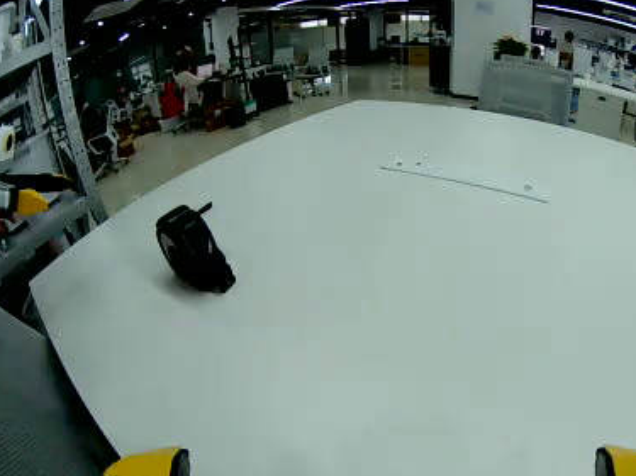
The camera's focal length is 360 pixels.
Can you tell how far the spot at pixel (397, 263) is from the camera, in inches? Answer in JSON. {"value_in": 15.2}
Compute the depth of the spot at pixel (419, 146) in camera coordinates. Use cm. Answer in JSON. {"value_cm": 72.3}
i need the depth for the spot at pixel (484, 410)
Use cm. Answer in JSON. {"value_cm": 21.6}
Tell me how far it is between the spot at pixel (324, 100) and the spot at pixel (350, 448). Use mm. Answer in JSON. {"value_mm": 5201}
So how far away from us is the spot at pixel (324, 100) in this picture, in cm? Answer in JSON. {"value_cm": 495.6}
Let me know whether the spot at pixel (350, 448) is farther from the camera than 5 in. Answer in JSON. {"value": true}
